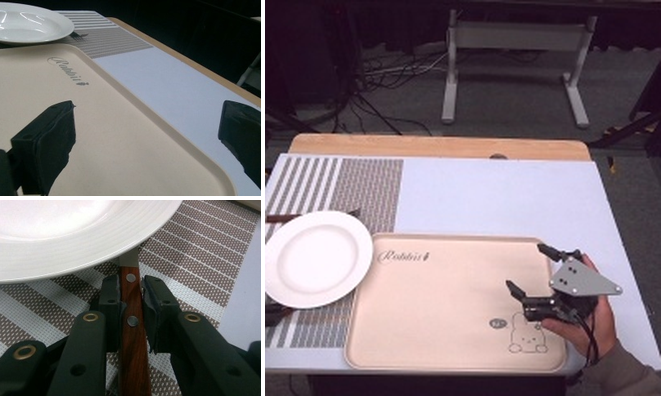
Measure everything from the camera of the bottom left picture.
Depth estimate for the knife at <132, 334>, please. I need it in inches. 3.4
The surface at <122, 224> further away than the striped woven placemat at <200, 264>? Yes or no? No
what depth is the round white ceramic plate at <49, 233> at
I need it in inches. 4.5
Is it the surface at <146, 308> or the surface at <54, 386> that's closer to the camera? surface at <54, 386>
Where along the depth axis is the surface at <33, 291>, counting from the camera? I need it in inches. 4.2
What's the 3D distance the round white ceramic plate at <49, 233> to the striped woven placemat at <200, 264>? I need it in inches. 4.2
At what distance from the camera does the surface at <15, 289> appear? I need it in inches. 4.2
